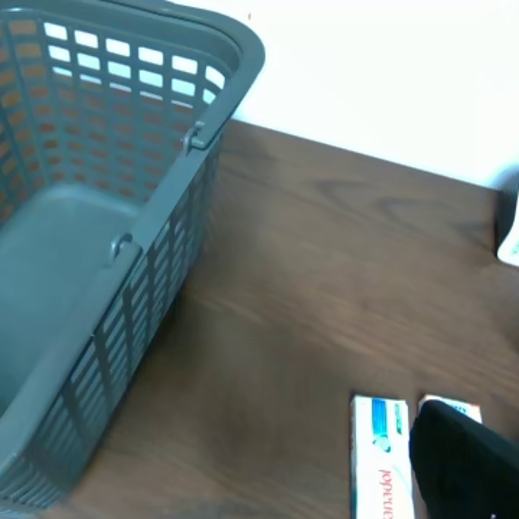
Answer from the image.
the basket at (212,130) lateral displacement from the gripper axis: Right: 0.8 cm
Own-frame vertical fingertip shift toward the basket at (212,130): Up
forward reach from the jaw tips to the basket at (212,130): 24.4 cm
